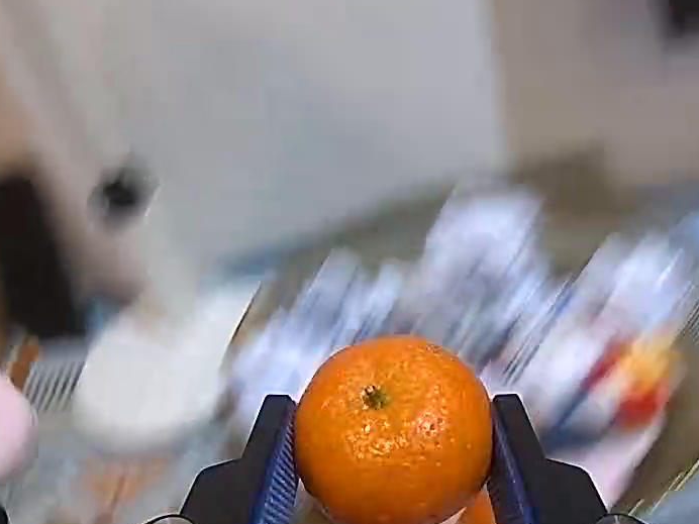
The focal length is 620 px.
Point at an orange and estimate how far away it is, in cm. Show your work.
Pixel: (391, 423)
Opposite edges: (295, 435), (490, 435)
Size in the image = 490 − 295 = 195 px
True size ≈ 3.4 cm
Depth = focal length × true size ÷ size in the image = 620 × 3.4 ÷ 195 = 10.8 cm
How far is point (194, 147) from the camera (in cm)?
46.1
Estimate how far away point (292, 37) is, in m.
0.420
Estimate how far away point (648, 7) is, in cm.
41.6
